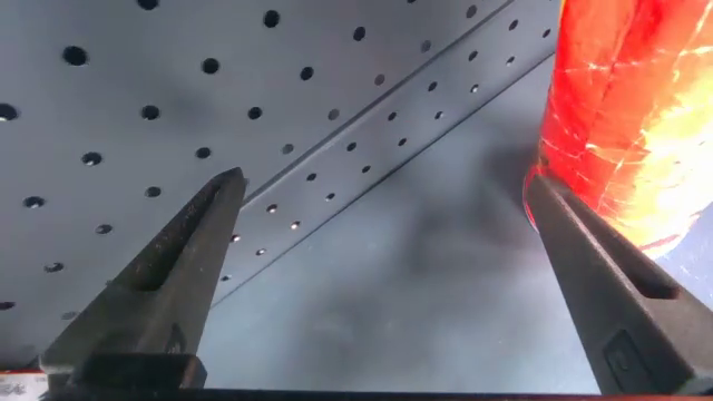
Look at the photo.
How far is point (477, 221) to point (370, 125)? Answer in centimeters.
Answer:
7.3 centimeters
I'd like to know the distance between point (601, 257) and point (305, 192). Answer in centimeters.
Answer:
13.0 centimeters
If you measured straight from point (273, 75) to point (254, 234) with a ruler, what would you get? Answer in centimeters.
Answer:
8.8 centimeters
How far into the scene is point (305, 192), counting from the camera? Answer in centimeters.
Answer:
18.4 centimeters
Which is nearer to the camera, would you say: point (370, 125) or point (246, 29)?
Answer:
point (246, 29)
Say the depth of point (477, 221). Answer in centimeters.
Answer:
18.6 centimeters
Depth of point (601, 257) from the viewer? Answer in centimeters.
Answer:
8.9 centimeters
